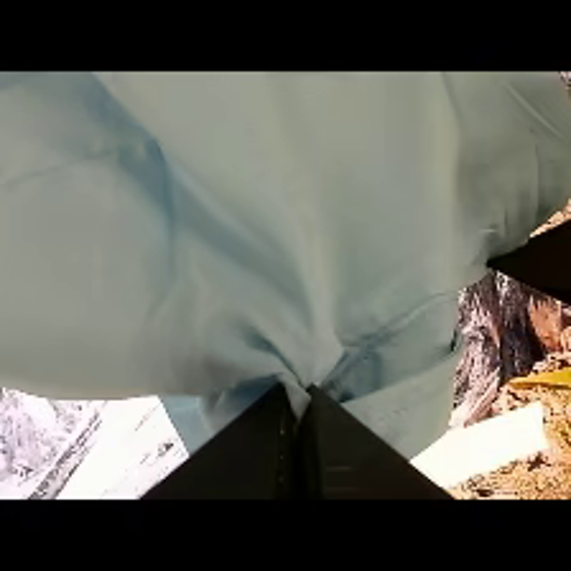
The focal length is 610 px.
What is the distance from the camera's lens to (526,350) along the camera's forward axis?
41.7 centimetres

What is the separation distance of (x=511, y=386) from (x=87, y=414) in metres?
0.280

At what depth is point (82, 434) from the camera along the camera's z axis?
0.380 meters

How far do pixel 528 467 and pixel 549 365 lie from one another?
2.81 inches

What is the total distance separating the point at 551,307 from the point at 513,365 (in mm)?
48

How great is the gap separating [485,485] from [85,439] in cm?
26.7

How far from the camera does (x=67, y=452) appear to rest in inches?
14.94

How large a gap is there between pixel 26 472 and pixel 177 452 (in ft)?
0.303

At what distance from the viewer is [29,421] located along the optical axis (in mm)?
376

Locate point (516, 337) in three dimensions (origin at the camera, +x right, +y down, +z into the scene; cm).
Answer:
(16.8, 3.0, 41.6)

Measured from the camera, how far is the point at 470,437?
41.6cm

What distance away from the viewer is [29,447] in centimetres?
37.7

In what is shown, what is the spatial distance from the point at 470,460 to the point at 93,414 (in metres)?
0.252

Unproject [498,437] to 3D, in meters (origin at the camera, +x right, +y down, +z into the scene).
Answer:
(0.156, 0.098, 0.417)

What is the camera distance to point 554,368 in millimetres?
419

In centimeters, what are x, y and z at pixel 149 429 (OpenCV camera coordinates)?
(-7.6, 8.6, 38.4)

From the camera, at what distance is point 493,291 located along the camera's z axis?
0.412 m

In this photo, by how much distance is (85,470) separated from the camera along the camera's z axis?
15.02 inches
